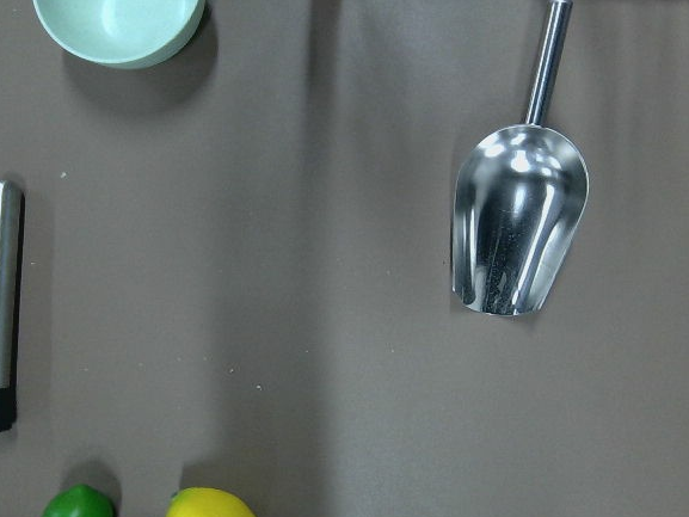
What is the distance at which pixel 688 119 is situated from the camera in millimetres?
441

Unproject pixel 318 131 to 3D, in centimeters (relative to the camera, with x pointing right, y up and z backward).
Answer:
(-2.2, 10.6, -46.3)

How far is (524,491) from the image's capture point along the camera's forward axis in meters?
0.435

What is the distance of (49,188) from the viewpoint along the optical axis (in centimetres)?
47.8

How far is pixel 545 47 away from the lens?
1.321 feet

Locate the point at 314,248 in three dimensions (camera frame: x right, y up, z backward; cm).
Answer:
(-2.5, 0.8, -45.8)

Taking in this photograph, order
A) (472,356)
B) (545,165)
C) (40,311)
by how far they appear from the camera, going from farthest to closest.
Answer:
(40,311) > (472,356) > (545,165)

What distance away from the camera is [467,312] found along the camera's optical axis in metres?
0.446

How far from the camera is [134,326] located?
46.6 centimetres

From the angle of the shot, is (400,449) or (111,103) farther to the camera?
(111,103)

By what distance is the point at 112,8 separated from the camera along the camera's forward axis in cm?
47.6

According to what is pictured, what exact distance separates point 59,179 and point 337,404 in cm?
30.4

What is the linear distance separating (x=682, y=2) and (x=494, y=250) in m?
0.259

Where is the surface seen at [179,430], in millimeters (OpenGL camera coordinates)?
(-136, -142, -459)

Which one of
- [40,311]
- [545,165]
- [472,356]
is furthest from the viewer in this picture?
[40,311]

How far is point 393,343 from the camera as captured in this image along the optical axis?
44.9 centimetres

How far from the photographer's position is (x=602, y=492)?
43.0 centimetres

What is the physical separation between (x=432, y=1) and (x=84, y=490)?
0.487 metres

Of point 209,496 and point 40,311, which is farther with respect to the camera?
point 40,311

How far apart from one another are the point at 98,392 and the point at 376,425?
23.4 centimetres

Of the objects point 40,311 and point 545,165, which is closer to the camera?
point 545,165

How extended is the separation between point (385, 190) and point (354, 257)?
6.1cm

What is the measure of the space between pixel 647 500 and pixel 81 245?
506mm
